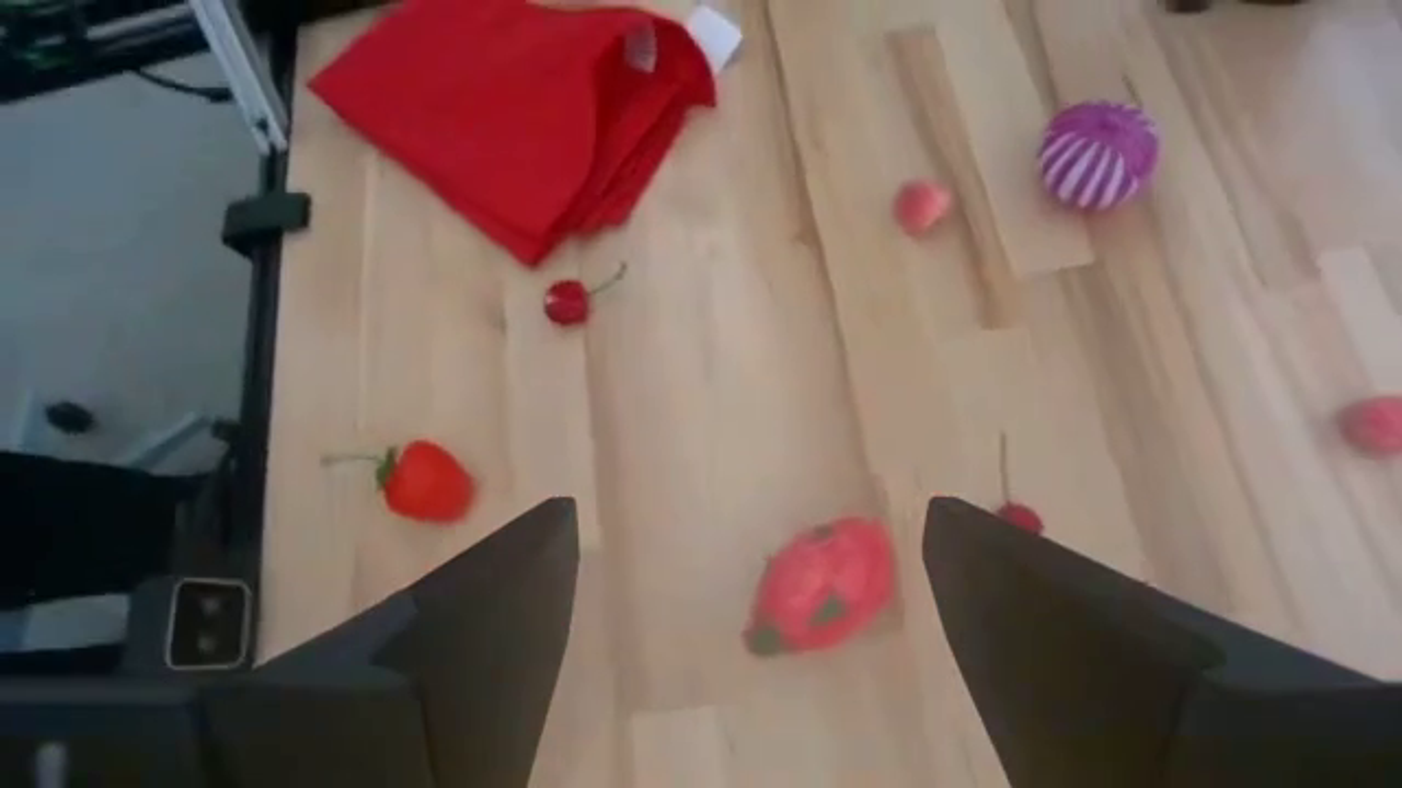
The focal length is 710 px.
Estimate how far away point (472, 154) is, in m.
0.433
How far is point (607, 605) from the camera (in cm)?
35.2
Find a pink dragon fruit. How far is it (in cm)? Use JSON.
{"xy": [824, 585], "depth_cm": 29.2}
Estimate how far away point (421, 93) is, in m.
0.455
